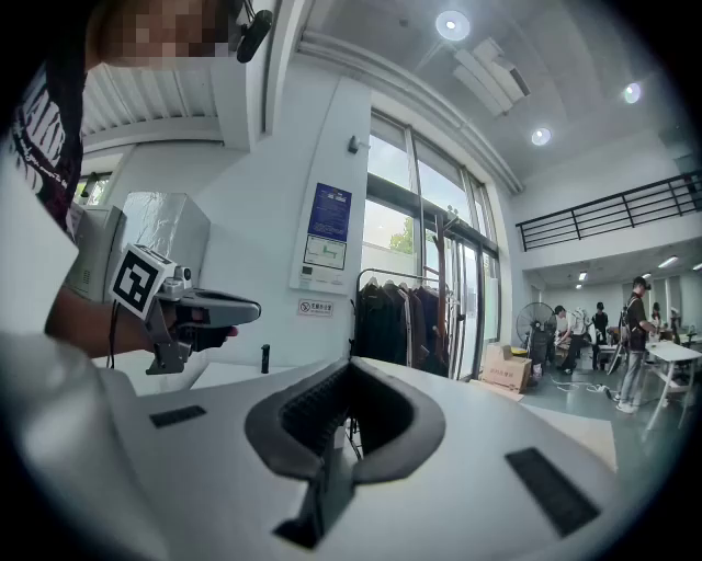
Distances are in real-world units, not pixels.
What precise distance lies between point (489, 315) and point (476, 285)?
0.82 m

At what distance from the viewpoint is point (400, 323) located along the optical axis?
1.05 metres

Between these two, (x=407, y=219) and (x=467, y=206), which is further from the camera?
(x=467, y=206)

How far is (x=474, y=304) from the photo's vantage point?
249.0 centimetres

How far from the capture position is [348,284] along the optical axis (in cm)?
120.5

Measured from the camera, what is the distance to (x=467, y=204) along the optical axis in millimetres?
3020

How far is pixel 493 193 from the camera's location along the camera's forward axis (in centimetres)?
325.5

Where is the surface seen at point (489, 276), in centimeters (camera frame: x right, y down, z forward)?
(297.2, -3.4, 293.2)

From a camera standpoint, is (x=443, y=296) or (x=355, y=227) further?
(x=355, y=227)

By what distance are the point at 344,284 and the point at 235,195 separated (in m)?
1.03

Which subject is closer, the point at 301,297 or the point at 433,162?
the point at 301,297

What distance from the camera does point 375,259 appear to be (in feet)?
5.78

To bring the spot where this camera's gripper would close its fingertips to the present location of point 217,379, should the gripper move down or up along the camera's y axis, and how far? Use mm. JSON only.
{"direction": "down", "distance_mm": 479}

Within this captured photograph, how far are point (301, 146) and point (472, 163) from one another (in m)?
4.07

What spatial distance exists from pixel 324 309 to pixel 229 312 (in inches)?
38.74

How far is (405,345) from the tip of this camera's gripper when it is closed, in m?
1.04

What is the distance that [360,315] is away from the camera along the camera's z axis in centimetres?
117.4

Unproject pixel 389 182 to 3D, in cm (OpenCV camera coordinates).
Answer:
(48.2, -118.2, 184.3)

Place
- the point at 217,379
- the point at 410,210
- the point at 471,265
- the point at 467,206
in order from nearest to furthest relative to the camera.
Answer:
the point at 217,379 < the point at 410,210 < the point at 471,265 < the point at 467,206

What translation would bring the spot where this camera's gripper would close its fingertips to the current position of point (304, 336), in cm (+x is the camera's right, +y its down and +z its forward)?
(-30.9, 34.8, 96.5)

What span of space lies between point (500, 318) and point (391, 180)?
3.62 m

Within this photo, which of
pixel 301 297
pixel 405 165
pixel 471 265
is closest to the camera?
pixel 301 297

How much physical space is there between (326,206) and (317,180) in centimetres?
24.9

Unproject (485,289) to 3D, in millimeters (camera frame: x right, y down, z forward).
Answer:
(2574, 222, 2653)

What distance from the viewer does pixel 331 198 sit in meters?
1.23

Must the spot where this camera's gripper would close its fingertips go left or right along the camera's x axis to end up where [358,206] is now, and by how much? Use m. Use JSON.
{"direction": "right", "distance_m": 0.069}

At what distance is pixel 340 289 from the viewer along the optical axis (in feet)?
3.86
